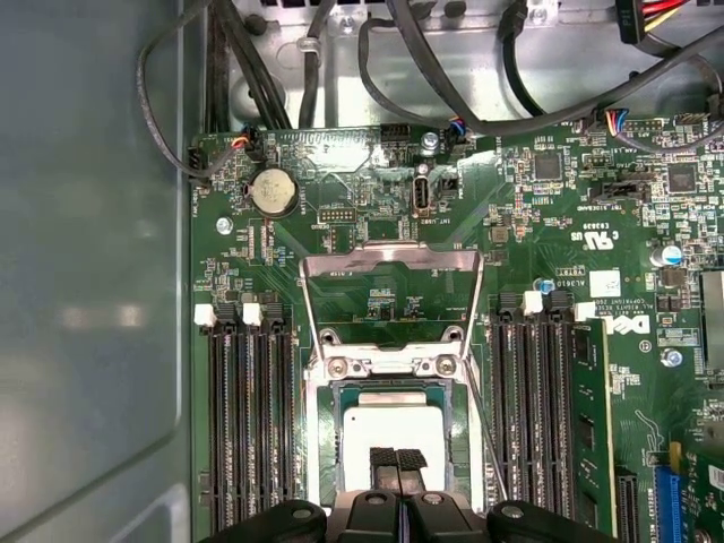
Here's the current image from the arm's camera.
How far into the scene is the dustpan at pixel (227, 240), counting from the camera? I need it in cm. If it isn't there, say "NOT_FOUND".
NOT_FOUND
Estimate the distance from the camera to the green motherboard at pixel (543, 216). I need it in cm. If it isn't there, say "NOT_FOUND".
Estimated at 19.8 cm.
